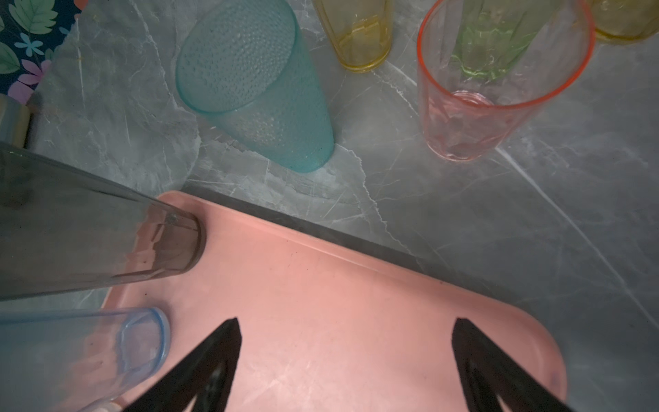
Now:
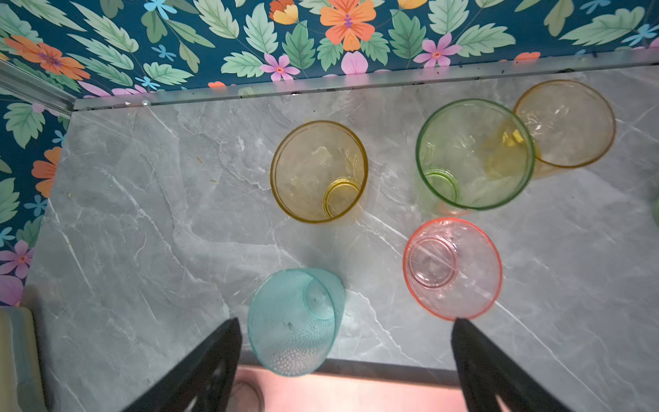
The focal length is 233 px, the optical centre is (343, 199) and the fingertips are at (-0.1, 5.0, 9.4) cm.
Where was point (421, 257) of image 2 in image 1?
[448, 119]
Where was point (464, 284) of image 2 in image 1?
[501, 162]
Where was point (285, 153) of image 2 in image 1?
out of view
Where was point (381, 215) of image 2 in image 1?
[406, 67]
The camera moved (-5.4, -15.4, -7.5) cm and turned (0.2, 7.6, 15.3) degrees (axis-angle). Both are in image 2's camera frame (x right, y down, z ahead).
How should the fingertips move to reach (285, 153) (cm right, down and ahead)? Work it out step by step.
Same point in image 1: out of view, so can't triangulate
Depth by eye ~ 20.7 cm
Right of the camera ~ -5.2 cm
Down from the camera ~ -3.8 cm
From the fingertips = (right, down, depth) - fingertips = (-5.2, -3.8, 20.7) - (-0.1, 5.0, 9.4) = (-5.1, -8.8, 11.3) cm
Would closing now pinch that exact spot? no
